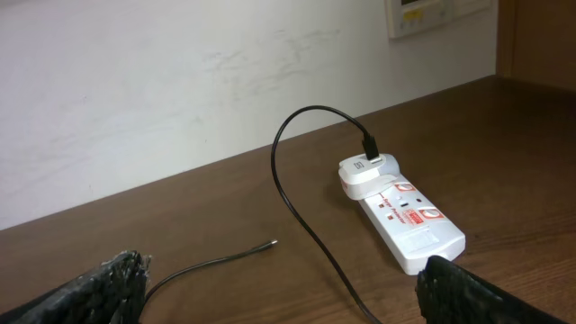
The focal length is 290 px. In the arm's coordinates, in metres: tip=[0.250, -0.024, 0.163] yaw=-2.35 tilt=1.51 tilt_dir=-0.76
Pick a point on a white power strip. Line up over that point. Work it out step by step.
White power strip: pixel (418, 232)
Going straight down, the gripper lands: below the picture
Offset right in the picture ~ 0.093 m
Offset up in the picture ~ 0.155 m
Picture right, in the arm's axes = (cos(yaw), sin(yaw)) = (cos(-2.35), sin(-2.35)) = (-0.703, -0.711)
Picture up, in the arm's axes = (-sin(yaw), cos(yaw)) = (0.711, -0.703)
Move = offset right * picture right + offset up * picture up = 0.093 * (-0.703, -0.711) + 0.155 * (0.711, -0.703) = (0.045, -0.175) m
Target = tip + move = (0.250, -0.024) + (0.045, -0.175) = (0.295, -0.199) m
Distance to move = sqrt(0.045**2 + (-0.175)**2) = 0.181 m
Lined up to begin with (within 0.02 m)? 0.181 >= 0.02, so no
